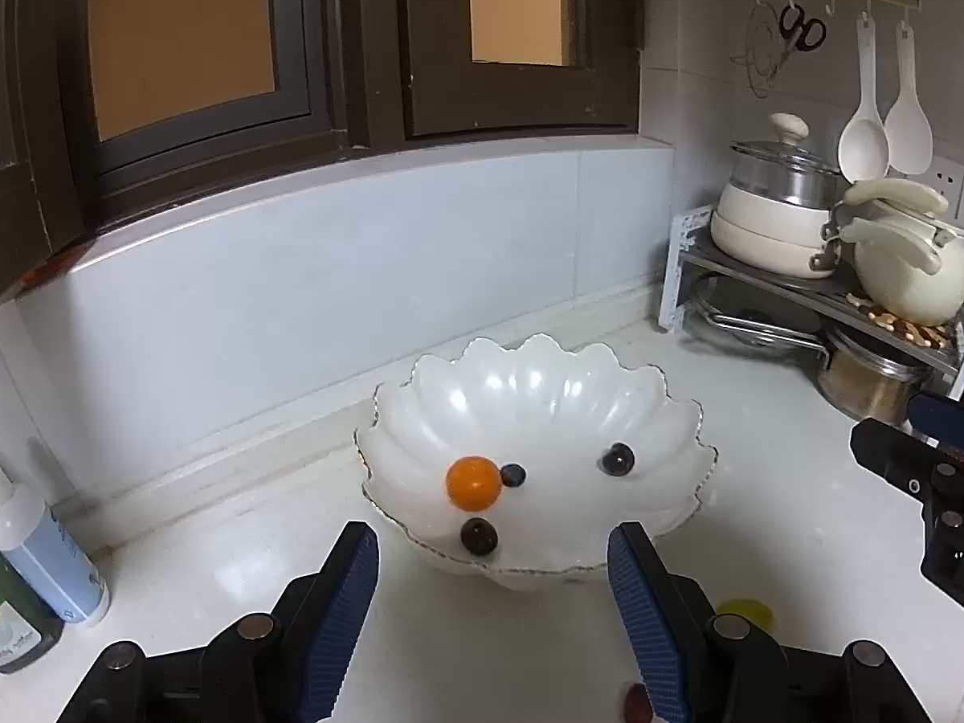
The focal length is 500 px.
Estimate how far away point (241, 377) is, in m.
0.392
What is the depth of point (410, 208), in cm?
41.3
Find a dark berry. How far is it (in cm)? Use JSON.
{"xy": [478, 535], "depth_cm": 34.7}
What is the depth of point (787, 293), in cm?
47.6
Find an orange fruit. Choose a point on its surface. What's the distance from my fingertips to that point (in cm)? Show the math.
Where the fingertips would meet: at (491, 533), depth ≈ 13.1 cm
Orange fruit: at (473, 481), depth ≈ 38.2 cm
Ahead = object depth - fingertip depth = 38.2 - 13.1 = 25.1 cm
Right of the fingertips ≈ -1.4 cm
Down from the fingertips ≈ 2.5 cm
Straight-line distance = sqrt(ahead^2 + right^2 + down^2) = sqrt(25.1^2 + (-1.4)^2 + 2.5^2) = 25.3 cm
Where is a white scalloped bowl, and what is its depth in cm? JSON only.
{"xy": [545, 408], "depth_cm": 48.8}
